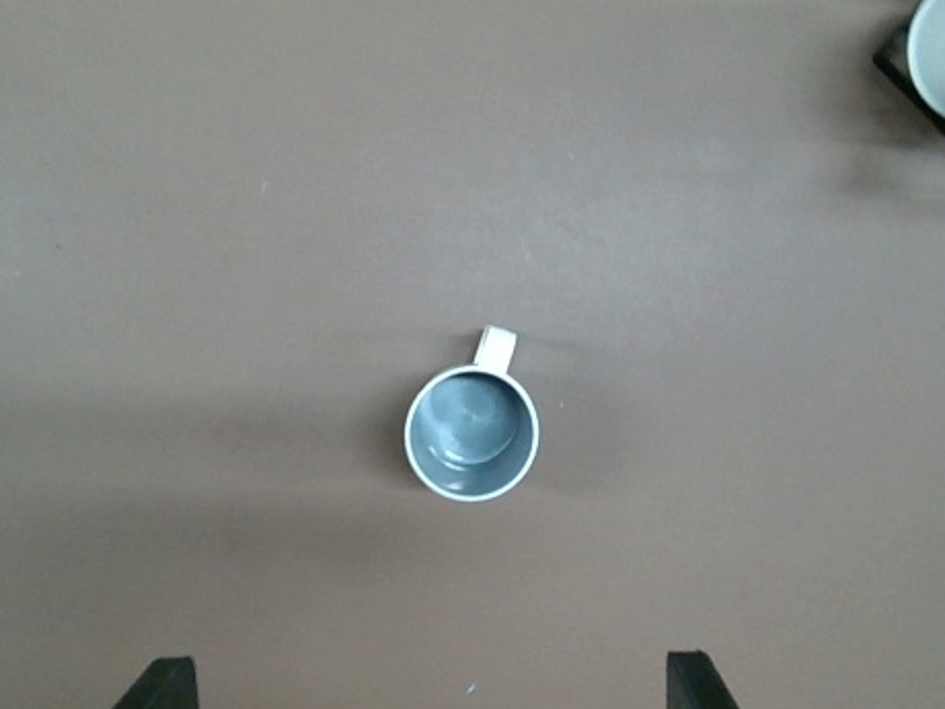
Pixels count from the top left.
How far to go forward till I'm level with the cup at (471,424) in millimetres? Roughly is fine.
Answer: 407 mm.
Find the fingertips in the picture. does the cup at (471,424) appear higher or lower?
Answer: Higher.
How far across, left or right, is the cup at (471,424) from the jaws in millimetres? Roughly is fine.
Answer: 3 mm to the right.
